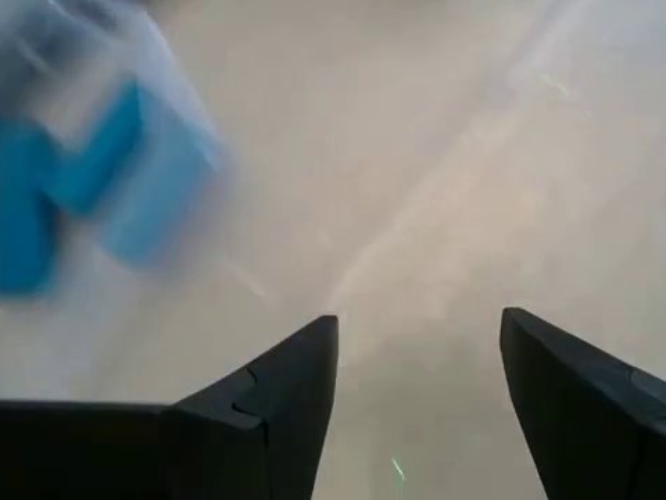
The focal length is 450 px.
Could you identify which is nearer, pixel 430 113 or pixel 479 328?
pixel 479 328

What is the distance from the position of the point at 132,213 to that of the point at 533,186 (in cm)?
19.9

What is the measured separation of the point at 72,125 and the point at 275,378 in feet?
0.814

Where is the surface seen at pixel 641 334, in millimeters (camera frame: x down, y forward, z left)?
(37, 189, -137)

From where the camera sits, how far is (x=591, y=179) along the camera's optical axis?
0.207 meters

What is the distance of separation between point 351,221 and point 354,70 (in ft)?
0.276

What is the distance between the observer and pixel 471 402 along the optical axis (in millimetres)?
195

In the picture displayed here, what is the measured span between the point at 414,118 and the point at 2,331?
234 mm

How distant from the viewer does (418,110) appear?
23.0 centimetres

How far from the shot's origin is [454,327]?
203mm

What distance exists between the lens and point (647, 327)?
0.621ft

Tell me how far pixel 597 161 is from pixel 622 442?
18.8 centimetres

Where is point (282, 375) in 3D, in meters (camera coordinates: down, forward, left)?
(0.020, 0.070, 0.008)

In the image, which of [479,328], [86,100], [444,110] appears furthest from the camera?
[86,100]

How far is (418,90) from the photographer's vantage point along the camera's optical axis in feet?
0.762

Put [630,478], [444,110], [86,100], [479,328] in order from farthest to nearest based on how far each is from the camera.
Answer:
[86,100] → [444,110] → [479,328] → [630,478]

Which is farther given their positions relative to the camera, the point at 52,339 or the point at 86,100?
the point at 86,100

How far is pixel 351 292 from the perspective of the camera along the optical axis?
0.215 m

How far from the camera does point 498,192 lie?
214 mm

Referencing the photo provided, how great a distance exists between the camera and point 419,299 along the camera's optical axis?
0.685 feet

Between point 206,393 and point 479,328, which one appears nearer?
point 206,393

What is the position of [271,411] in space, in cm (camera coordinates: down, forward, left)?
(2.1, 6.0, 0.8)

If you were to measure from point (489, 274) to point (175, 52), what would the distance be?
211 millimetres
